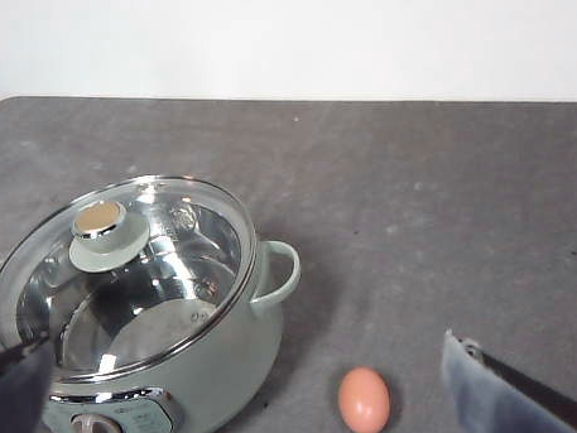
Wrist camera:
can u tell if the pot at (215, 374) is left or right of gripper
left
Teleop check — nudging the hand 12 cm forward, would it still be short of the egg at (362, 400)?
yes
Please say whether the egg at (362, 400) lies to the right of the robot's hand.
yes
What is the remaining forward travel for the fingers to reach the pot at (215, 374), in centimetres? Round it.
27
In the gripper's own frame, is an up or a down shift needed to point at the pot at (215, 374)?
down
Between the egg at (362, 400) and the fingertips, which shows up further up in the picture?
the fingertips
